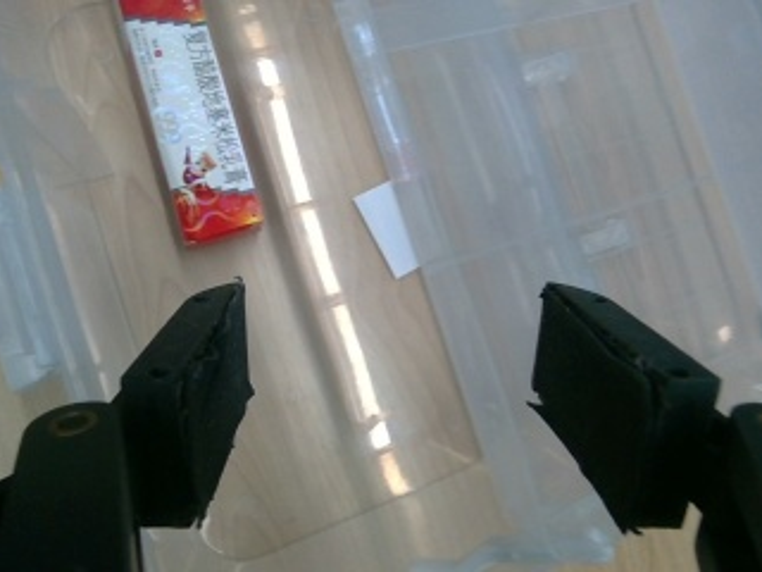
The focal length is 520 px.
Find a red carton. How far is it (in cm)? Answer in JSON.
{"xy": [215, 196], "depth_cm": 25.2}
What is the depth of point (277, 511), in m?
0.271
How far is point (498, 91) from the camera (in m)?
0.322
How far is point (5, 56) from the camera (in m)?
0.265
